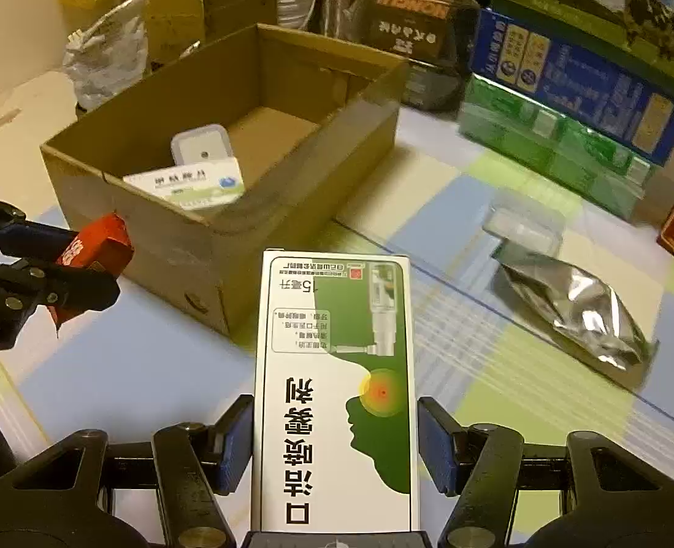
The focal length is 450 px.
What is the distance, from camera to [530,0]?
1.399 feet

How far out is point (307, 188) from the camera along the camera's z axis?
0.384m

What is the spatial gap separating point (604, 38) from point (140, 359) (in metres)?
0.568

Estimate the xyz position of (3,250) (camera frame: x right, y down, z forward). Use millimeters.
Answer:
(-157, -13, 175)

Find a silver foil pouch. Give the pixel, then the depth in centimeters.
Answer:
(577, 314), 37.3 centimeters

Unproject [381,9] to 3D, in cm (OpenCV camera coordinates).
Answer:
(6.0, -35.7, 54.4)

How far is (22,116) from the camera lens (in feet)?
3.789

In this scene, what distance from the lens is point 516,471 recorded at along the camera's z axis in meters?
0.075

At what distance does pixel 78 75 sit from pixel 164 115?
825 millimetres

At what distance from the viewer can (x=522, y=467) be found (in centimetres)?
7.8

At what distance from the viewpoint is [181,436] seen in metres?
0.091

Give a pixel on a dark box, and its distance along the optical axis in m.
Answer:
(408, 32), 0.551 m

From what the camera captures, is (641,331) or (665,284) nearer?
(641,331)

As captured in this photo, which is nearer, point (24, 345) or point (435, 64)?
point (24, 345)

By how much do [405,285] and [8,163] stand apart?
1.279 metres

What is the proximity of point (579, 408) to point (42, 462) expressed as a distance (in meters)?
0.390

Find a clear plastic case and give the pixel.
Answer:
(522, 231)

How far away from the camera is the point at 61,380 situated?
12.92 inches

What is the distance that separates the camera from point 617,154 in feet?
1.532

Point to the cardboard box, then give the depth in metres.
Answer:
(276, 234), 0.371 metres

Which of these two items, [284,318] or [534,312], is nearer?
[284,318]

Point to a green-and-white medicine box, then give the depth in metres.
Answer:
(335, 388), 0.140 metres
